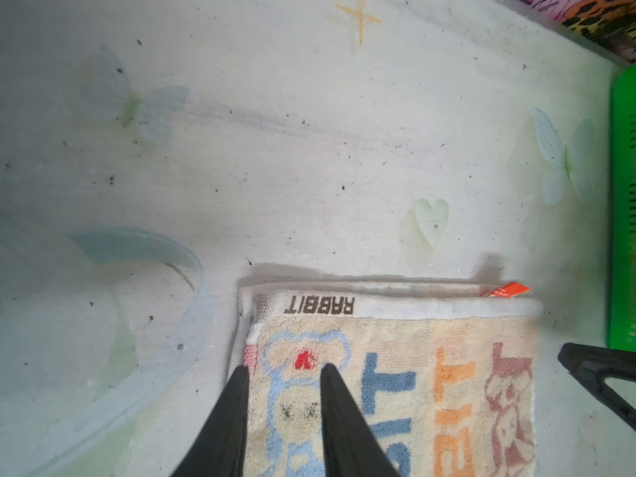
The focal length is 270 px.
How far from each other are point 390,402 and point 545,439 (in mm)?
198

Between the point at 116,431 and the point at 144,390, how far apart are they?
0.019m

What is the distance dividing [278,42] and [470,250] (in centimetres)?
19.4

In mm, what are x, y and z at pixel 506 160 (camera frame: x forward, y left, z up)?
(244, -156, 62)

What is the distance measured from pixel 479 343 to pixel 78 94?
29.5 cm

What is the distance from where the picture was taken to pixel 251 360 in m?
0.140

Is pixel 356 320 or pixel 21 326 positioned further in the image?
pixel 356 320

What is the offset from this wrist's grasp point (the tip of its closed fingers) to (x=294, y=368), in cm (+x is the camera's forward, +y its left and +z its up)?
(5.7, 0.2, -2.0)

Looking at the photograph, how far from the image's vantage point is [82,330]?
0.106m

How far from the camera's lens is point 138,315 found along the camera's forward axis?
11.6 centimetres

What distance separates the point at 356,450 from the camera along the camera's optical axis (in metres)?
0.063

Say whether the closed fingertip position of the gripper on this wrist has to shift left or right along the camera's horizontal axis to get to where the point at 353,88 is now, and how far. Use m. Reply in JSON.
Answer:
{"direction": "right", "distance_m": 0.034}

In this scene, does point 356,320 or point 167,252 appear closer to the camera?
point 167,252

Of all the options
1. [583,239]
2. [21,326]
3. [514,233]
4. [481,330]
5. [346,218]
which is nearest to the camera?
[21,326]

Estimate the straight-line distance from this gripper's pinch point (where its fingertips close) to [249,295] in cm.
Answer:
5.6

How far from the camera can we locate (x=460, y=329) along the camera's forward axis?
0.720ft

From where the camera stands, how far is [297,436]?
0.502 feet

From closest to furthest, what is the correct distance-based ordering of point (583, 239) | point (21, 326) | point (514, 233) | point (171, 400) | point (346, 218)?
point (21, 326), point (171, 400), point (346, 218), point (514, 233), point (583, 239)

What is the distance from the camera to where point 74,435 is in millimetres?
106

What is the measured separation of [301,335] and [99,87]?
0.497ft

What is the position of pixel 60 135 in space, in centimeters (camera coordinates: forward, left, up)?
(10.0, 11.0, 4.1)

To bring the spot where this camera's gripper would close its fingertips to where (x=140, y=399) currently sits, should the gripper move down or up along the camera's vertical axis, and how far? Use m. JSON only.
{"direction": "down", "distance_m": 0.023}

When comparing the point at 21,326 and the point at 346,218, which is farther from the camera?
the point at 346,218

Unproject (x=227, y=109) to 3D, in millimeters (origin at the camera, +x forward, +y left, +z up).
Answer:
(133, 48, 63)

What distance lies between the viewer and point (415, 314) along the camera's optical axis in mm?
198

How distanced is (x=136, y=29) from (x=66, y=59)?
3.3 cm

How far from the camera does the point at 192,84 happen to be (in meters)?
0.125
